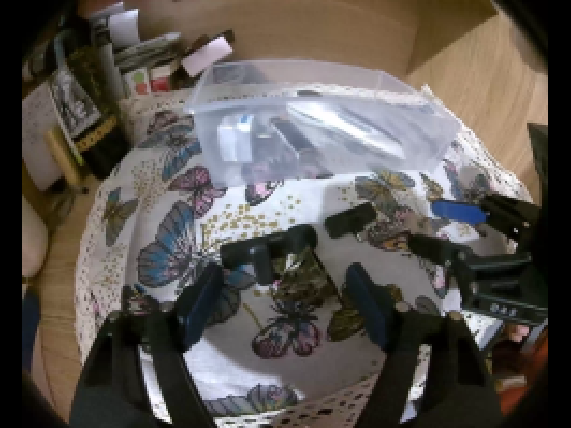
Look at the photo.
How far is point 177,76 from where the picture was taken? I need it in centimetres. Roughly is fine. 21
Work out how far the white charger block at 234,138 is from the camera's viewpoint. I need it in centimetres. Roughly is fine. 12
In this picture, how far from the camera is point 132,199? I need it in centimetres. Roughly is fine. 15
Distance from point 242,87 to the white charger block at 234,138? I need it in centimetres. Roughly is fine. 17
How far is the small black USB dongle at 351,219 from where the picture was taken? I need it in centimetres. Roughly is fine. 14
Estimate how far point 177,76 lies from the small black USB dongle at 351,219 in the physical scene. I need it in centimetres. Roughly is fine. 29
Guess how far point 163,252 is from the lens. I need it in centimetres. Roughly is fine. 12
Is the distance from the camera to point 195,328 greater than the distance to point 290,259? No
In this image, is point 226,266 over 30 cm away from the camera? No
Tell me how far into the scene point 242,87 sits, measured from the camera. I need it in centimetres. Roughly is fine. 24
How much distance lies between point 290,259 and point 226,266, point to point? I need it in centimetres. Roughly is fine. 4
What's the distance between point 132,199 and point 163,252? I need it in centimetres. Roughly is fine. 7
